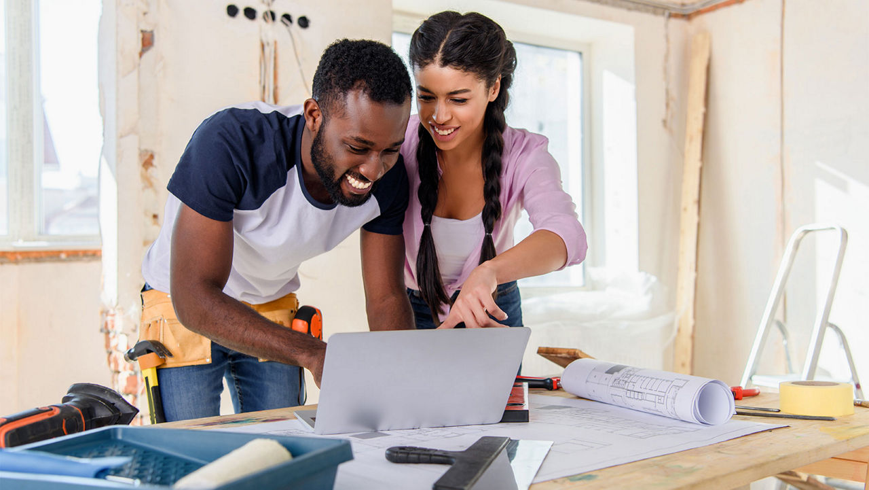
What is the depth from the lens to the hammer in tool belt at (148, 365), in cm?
150.6
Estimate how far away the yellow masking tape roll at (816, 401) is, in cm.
113.5
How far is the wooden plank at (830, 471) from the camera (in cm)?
108.2
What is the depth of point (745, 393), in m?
1.339
